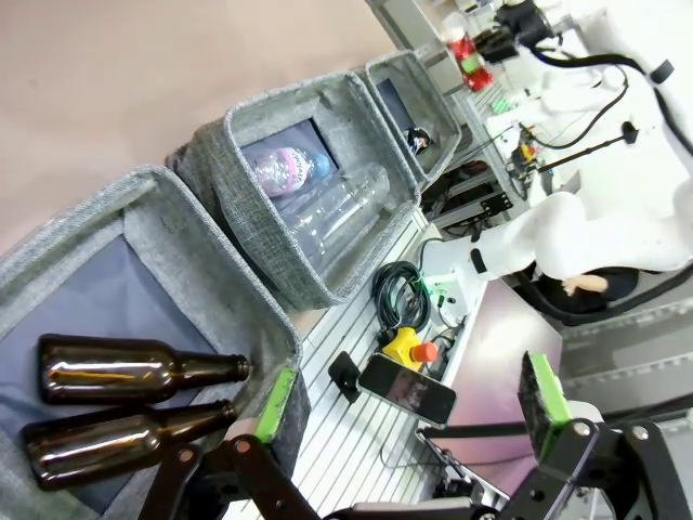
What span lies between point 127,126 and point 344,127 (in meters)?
0.324

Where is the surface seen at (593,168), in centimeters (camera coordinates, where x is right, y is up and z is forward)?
(166.6, 65.6, 223.1)

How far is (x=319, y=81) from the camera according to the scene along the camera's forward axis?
46.2cm

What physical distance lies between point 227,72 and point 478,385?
81.3cm

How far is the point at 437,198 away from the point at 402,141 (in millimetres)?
1858

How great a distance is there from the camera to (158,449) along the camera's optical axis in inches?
10.33

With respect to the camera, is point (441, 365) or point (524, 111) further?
point (524, 111)

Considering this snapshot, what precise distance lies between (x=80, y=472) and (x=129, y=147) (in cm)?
31.3

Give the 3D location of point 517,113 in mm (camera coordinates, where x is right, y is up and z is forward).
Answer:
(846, 758, 1729)

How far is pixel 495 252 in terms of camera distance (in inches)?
31.52

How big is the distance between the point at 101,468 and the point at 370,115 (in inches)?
21.45

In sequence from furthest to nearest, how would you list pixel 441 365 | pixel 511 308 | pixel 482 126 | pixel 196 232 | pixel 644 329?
pixel 644 329, pixel 482 126, pixel 511 308, pixel 441 365, pixel 196 232

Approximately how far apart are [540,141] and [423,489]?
6.774ft

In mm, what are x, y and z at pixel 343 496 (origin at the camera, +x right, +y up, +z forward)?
(-5, -402, 605)

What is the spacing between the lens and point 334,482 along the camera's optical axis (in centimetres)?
60.0

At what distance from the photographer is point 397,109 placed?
2.535 feet

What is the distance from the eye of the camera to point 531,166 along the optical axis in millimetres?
1937

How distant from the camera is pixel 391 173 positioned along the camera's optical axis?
1.918 ft

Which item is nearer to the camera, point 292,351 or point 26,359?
point 26,359

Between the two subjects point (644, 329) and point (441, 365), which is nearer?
point (441, 365)

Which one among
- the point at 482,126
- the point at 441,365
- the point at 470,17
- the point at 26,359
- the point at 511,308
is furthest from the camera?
the point at 470,17

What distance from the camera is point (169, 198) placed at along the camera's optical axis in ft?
1.043

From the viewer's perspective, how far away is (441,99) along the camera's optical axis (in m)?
0.788
